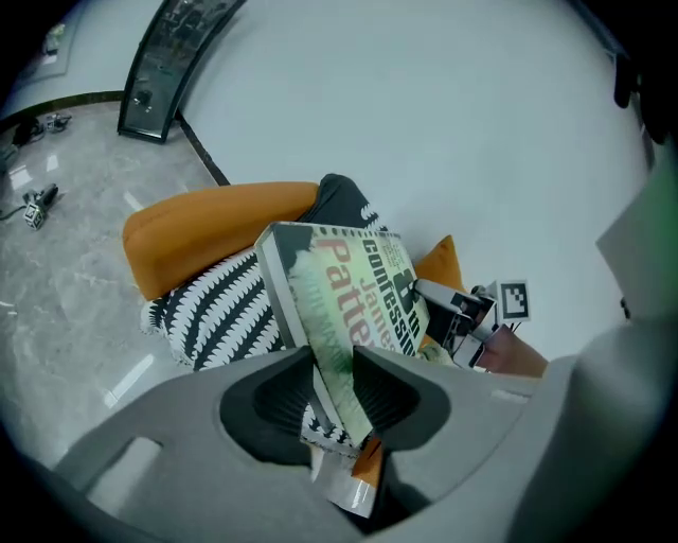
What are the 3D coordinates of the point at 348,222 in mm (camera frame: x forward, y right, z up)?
(621, 37, 191)

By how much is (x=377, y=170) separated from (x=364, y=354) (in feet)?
2.233

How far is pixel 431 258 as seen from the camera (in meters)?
0.537

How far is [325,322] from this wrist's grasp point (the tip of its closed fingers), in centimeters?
2.3

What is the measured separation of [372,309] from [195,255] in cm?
33.6

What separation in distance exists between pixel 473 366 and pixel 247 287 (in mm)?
505

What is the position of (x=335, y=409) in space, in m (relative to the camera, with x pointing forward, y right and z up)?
(0.102, -0.003, -0.110)

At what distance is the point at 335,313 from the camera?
0.117 meters

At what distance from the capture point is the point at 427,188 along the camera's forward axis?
0.549 m

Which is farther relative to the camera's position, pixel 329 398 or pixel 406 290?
pixel 406 290

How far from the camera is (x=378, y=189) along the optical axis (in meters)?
0.611

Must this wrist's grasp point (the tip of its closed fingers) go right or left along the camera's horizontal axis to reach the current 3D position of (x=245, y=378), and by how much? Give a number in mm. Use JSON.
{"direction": "left", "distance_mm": 51}

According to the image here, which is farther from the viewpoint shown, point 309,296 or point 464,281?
point 464,281

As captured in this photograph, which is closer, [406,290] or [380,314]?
[380,314]

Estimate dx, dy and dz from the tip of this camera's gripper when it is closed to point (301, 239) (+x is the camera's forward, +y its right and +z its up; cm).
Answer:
(0.7, -3.6, 7.6)

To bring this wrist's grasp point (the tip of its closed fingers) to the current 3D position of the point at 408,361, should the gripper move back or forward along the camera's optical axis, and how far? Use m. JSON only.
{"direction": "back", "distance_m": 0.031}

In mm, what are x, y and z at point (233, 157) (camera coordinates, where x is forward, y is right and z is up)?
(717, -611, 655)

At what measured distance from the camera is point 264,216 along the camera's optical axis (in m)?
0.374

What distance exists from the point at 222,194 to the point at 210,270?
19.1 cm

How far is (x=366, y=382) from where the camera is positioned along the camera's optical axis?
90 mm

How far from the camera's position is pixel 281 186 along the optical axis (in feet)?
1.429

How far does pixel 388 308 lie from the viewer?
15.9 centimetres

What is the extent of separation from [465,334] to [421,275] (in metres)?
0.366

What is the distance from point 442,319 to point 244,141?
113.1cm

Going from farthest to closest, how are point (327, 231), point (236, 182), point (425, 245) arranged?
1. point (236, 182)
2. point (425, 245)
3. point (327, 231)

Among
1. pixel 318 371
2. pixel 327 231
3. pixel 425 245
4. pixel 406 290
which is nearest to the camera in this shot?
pixel 318 371

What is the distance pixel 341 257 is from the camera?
135 millimetres
